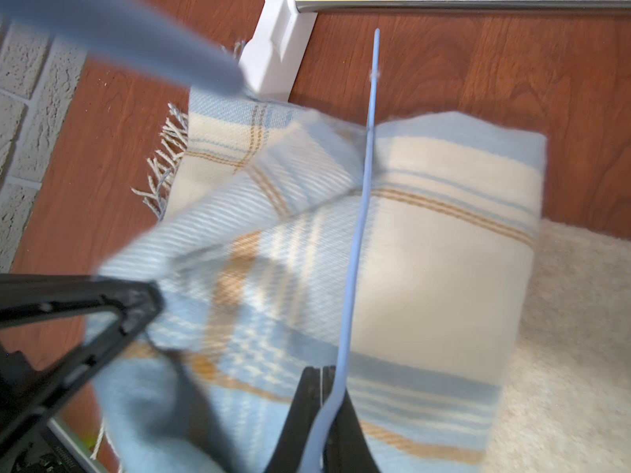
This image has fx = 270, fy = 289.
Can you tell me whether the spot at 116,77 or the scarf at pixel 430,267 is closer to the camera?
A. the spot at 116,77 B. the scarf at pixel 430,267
B
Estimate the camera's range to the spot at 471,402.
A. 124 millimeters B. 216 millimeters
A
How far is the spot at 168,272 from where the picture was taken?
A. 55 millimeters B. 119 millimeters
B
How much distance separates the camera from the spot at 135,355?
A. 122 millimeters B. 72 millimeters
A
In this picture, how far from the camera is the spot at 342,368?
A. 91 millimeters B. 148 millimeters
A
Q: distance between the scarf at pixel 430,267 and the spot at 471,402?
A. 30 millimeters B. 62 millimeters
B
